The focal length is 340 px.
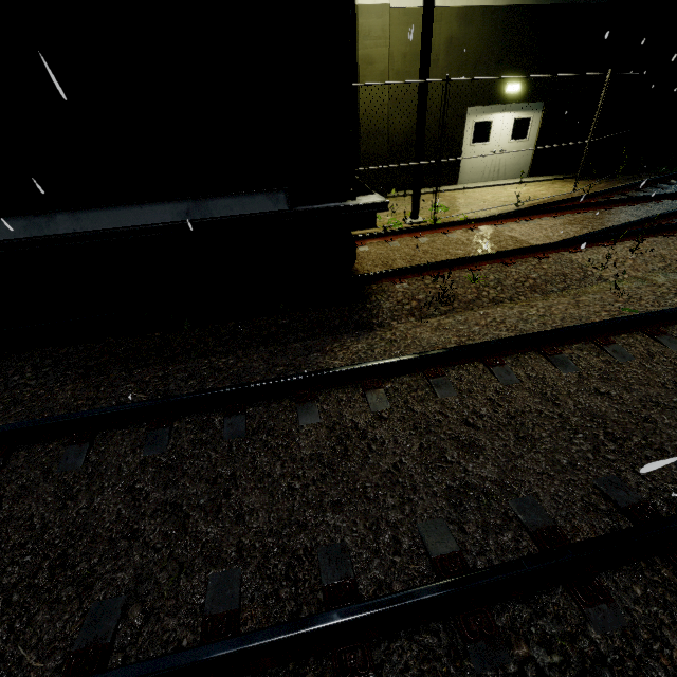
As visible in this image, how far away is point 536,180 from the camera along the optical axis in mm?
13000

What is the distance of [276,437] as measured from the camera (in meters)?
3.17

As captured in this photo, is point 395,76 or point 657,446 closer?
point 657,446

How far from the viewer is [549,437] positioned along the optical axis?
300 cm

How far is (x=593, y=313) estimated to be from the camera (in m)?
4.67

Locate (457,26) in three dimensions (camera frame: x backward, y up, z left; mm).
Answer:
(-10359, 9534, -3642)

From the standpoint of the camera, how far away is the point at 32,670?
1885 millimetres

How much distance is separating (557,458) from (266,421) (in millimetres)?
2598

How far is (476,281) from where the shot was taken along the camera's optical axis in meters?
5.62

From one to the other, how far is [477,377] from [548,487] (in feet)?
4.29

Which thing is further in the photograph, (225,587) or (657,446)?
(657,446)

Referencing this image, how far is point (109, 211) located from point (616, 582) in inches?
228

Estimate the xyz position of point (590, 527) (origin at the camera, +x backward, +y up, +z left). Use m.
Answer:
(-2.34, -1.31, -1.74)

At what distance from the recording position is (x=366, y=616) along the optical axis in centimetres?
183

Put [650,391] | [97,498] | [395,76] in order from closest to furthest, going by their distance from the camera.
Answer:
[97,498] < [650,391] < [395,76]

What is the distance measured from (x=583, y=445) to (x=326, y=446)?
2.22 m

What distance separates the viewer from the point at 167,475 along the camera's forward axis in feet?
9.50

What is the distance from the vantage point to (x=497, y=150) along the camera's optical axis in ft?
41.6

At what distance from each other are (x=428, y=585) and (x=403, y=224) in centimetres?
873

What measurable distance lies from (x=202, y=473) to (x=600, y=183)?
15625 millimetres

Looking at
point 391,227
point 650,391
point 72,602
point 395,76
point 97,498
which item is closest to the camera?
point 72,602

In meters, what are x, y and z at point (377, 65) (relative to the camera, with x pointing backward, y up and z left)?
(-10.04, 8.11, -1.15)

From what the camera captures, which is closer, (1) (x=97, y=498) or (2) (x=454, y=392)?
(1) (x=97, y=498)
